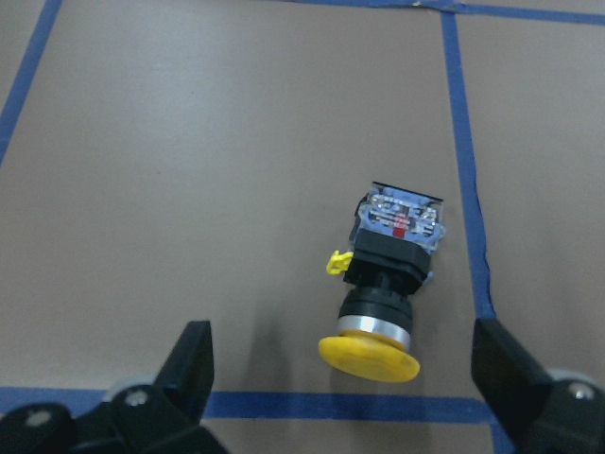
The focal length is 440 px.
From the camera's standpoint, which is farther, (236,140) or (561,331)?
(236,140)

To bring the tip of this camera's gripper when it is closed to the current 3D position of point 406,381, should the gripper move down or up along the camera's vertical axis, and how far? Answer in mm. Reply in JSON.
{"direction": "down", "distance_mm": 27}

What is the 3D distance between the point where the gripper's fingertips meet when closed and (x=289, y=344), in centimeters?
3.8

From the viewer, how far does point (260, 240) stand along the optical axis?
0.209 metres

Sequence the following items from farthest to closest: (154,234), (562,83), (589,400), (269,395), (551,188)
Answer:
(562,83), (551,188), (154,234), (269,395), (589,400)

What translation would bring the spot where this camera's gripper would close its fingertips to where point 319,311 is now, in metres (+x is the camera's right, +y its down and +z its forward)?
(-0.007, -0.001, 0.037)

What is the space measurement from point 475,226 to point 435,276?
0.115ft

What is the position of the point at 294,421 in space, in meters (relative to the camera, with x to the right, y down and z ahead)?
(-0.006, 0.078, 0.176)

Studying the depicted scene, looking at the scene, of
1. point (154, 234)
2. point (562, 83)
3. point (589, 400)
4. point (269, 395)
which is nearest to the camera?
point (589, 400)

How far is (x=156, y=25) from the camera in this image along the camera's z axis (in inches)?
10.38

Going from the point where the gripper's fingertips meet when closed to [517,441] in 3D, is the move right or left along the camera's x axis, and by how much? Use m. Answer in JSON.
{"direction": "right", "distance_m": 0.041}

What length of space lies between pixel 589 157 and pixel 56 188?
0.908 feet

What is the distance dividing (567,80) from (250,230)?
20.9 cm

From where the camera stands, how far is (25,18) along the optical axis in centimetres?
26.0

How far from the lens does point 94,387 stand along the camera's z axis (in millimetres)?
178

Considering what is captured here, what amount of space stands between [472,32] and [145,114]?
0.203 meters

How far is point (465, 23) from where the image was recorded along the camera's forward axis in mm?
278

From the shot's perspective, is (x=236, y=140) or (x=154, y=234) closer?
(x=154, y=234)

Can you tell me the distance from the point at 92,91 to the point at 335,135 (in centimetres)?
13.5

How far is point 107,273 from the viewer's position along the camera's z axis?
7.78 inches

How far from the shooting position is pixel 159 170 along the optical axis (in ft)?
0.727

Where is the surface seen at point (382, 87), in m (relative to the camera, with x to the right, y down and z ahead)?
(0.041, -0.079, 0.252)

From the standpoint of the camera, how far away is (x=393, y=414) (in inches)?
7.07

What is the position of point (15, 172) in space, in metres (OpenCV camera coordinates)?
(-0.145, -0.026, 0.217)

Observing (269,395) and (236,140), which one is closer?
(269,395)

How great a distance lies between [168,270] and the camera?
0.656ft

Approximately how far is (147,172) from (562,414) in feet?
0.647
